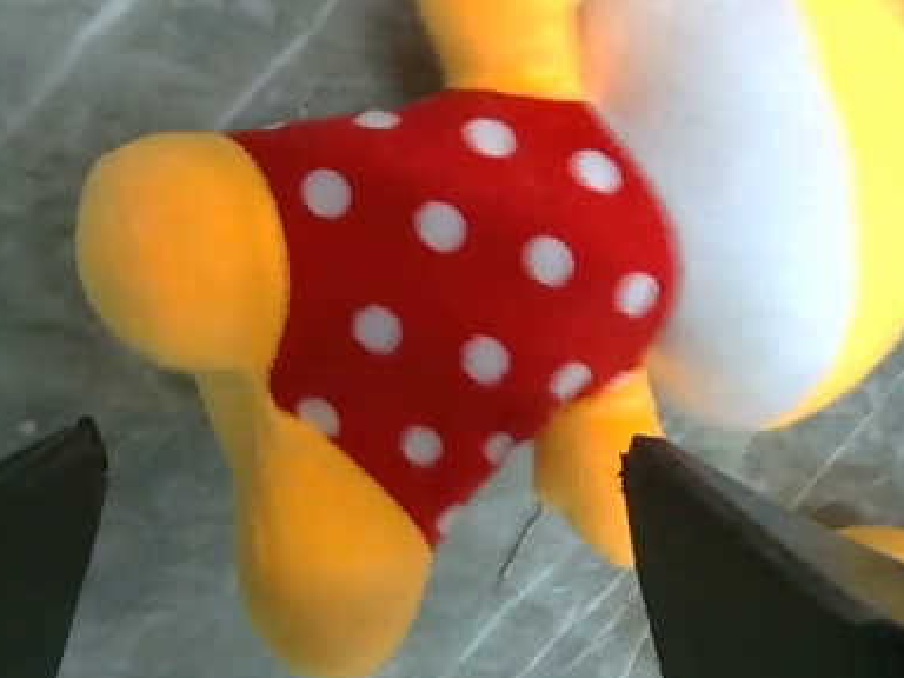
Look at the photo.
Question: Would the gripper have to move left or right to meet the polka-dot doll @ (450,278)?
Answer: Right.

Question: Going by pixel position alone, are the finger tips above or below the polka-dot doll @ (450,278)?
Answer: Below.

